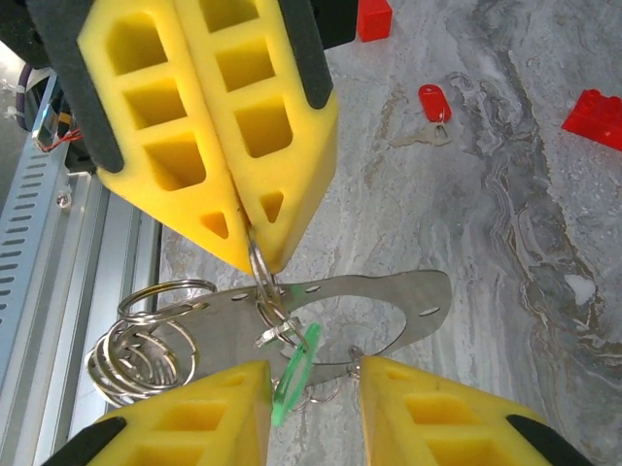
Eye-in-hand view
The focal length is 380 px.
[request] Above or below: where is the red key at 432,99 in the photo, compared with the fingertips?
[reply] above
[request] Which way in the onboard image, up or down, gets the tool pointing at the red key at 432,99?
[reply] up
